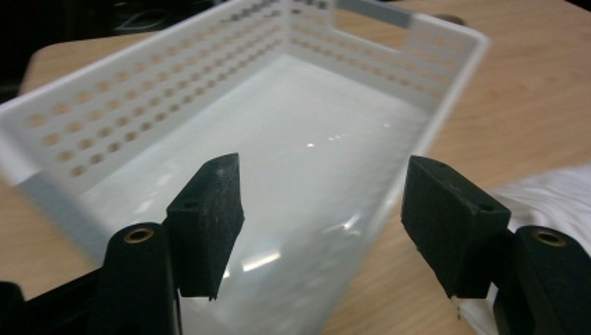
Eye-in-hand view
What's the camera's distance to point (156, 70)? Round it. 25 centimeters
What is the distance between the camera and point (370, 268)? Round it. 20 centimeters
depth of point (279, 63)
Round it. 36 centimeters
